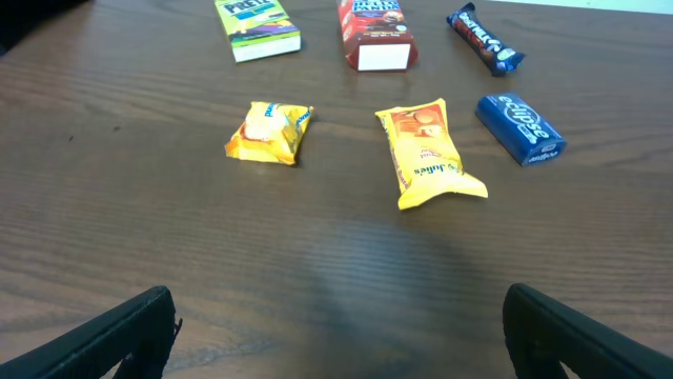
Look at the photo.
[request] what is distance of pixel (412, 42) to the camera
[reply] The distance from the camera to pixel (412, 42) is 35.9 cm.
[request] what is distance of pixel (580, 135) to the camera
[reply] The distance from the camera to pixel (580, 135) is 32.7 cm.
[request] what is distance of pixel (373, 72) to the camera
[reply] The distance from the camera to pixel (373, 72) is 38.4 cm.
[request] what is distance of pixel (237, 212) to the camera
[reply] The distance from the camera to pixel (237, 212) is 25.9 cm.
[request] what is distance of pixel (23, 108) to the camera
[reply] The distance from the camera to pixel (23, 108) is 32.7 cm.
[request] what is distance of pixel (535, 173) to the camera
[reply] The distance from the camera to pixel (535, 173) is 29.4 cm.
